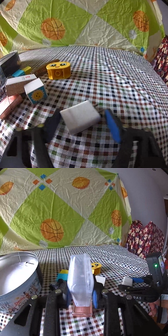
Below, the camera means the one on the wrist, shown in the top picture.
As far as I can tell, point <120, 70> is 9.6 inches from the camera.
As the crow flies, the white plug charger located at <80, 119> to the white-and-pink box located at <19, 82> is 5.3 inches.
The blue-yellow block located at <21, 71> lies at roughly 6.6 inches from the camera.
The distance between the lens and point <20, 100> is 4.8 inches.
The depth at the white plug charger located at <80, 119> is 3.7 inches.
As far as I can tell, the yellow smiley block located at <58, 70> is 7.1 inches from the camera.
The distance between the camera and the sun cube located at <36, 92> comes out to 4.8 inches.
